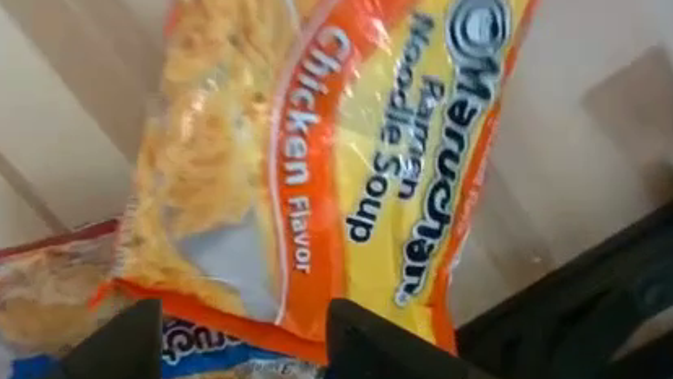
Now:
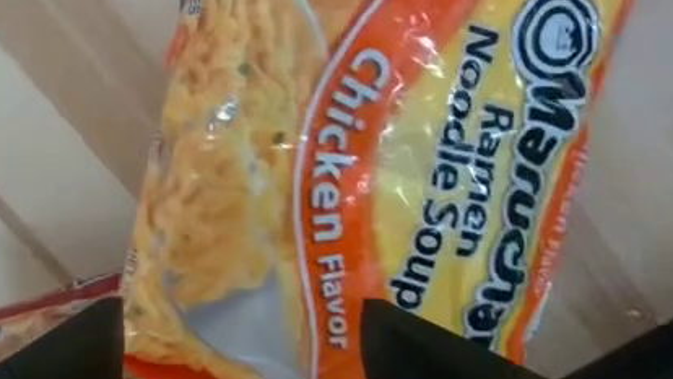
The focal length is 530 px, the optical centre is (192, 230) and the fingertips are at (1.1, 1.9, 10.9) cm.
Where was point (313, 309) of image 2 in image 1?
[283, 241]
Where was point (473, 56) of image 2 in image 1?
[415, 37]
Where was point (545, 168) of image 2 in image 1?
[468, 131]
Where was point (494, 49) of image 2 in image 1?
[431, 33]
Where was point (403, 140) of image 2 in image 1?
[359, 104]
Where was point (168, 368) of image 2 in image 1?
[161, 292]
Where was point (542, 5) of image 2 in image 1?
out of view
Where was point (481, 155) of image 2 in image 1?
[419, 118]
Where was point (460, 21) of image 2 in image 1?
[406, 9]
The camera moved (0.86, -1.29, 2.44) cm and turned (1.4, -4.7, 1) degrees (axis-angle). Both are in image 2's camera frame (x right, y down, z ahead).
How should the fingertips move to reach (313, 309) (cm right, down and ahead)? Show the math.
Match in image 1: (283, 241)
Lens distortion: small
Without the rotation = (283, 241) rotated by (-1.4, 4.7, -1) degrees = (329, 252)
Shift in y = 252 - 309 = -57 px
Pixels from centre = 252 - 230 = 22 px
Depth = (focal length · move down - pixels from centre · move ahead) / shift = (530 · (-1.29) - 22 · 2.44) / (-57) = (-683.7 - 53.68) / (-57) = -737.38 / (-57) = 12.9 cm
Right of the camera = (x - centre x) · depth / focal length = (313 - 192) · 12.9 / 530 = 2.9 cm
Down from the camera = (y - centre y) · depth / focal length = (309 - 230) · 12.9 / 530 = 1.9 cm
Offset = (right, down, depth) - fingertips = (2.9, 1.9, 12.9) - (1.1, 1.9, 10.9) = (1.8, 0.0, 2.0) cm
Would closing now pinch that exact spot? no
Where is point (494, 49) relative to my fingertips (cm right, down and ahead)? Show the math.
Match in image 1: (431, 33)
Lens distortion: small, but the shift is too small to rely on once the turn is undone
Depth by eye ≈ 11.8 cm
Right of the camera = (x - centre x) · depth / focal length = (494 - 192) · 11.8 / 530 = 6.7 cm
Down from the camera = (y - centre y) · depth / focal length = (49 - 230) · 11.8 / 530 = -4.0 cm
Offset = (right, down, depth) - fingertips = (6.7, -4.0, 11.8) - (1.1, 1.9, 10.9) = (5.6, -5.9, 0.9) cm
Would closing now pinch that exact spot? no
